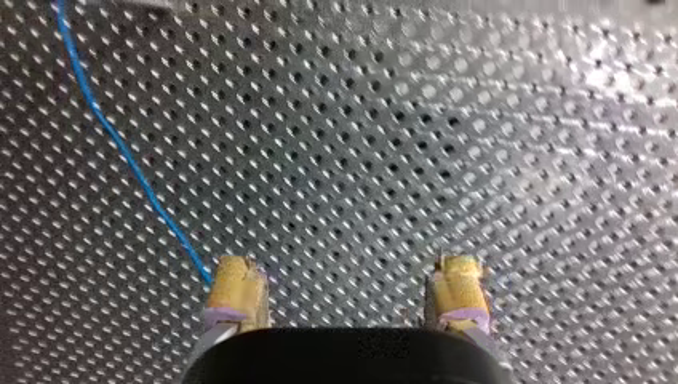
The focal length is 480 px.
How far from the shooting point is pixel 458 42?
1.119 feet

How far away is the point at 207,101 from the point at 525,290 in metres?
0.30

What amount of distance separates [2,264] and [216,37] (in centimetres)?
30.4

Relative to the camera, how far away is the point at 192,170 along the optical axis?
0.40m

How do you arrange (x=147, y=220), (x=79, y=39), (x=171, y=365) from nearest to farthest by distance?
(x=79, y=39), (x=147, y=220), (x=171, y=365)

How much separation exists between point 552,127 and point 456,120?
0.07 m

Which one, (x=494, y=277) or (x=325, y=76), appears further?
(x=494, y=277)

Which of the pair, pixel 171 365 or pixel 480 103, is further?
pixel 171 365

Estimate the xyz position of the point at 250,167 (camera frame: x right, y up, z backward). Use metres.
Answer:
(-0.074, 0.031, -0.391)

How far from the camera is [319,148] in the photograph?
378 mm

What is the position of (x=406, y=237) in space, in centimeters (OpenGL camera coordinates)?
(5.4, -2.6, -39.1)

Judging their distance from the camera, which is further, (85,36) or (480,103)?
(85,36)

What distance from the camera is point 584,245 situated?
1.221ft

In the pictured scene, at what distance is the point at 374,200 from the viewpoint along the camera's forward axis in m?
0.39

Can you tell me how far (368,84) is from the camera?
358 mm

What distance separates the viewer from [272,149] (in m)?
0.38

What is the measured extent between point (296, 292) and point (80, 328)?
0.725 ft

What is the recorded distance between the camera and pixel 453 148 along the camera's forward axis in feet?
1.20

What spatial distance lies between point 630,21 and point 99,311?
494mm

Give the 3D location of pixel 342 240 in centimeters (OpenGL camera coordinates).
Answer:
(0.2, -2.9, -40.0)

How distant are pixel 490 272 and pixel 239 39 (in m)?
0.27

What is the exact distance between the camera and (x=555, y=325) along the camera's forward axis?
1.299 ft

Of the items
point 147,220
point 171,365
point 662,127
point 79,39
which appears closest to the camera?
point 662,127
